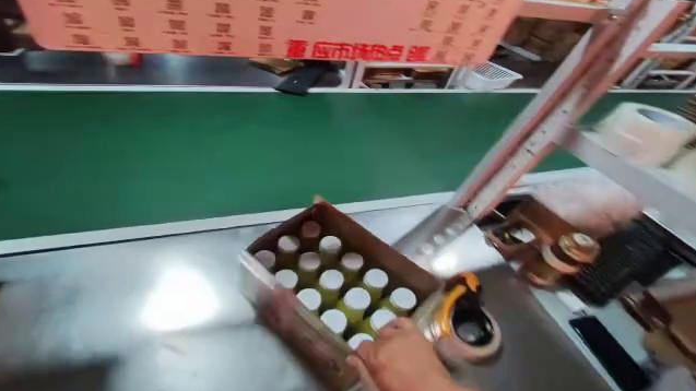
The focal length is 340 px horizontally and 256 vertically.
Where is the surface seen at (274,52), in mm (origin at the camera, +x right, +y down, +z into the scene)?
(-98, -248, 410)

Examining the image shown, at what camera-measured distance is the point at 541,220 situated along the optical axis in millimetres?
1103

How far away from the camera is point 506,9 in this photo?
1.396 ft

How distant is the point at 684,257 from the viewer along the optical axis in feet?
4.171

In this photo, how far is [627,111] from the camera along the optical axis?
2.078 ft

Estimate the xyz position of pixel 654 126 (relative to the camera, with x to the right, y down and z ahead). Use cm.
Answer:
(56.1, -16.7, 61.8)

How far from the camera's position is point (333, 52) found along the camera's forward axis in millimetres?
433

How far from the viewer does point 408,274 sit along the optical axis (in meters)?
0.652

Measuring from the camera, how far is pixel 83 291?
817mm

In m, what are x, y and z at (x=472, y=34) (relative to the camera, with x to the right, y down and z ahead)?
(0.192, -0.318, 0.461)

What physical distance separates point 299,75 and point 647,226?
1.636 meters

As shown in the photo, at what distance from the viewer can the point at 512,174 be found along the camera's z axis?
2.986ft

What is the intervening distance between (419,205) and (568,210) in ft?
1.327

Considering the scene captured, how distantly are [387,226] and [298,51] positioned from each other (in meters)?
0.791

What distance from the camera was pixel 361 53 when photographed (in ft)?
1.456
